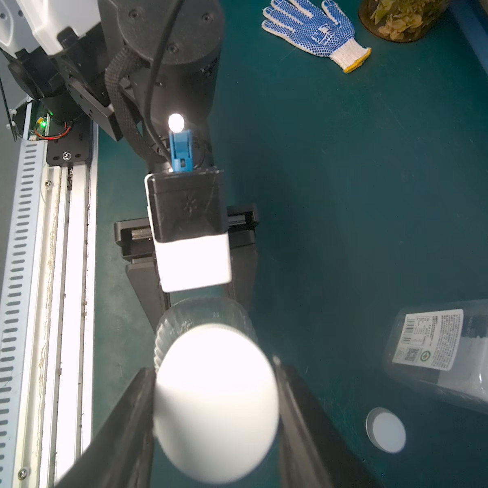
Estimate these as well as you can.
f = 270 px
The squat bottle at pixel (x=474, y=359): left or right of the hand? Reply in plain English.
To grasp the squat bottle at pixel (x=474, y=359), the jaws have to slide right.

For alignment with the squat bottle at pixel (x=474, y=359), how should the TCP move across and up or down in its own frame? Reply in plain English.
The sideways and vertical offset from the gripper's axis to the squat bottle at pixel (x=474, y=359) is 8.9 inches right and 4.5 inches down.

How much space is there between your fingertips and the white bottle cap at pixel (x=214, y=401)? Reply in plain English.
From the end effector fingertips to the white bottle cap at pixel (x=214, y=401) it is 0.5 inches.

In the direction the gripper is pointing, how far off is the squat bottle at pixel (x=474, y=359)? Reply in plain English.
Depth-wise, along the approach, the squat bottle at pixel (x=474, y=359) lies in front of the fingers by 4.1 inches.

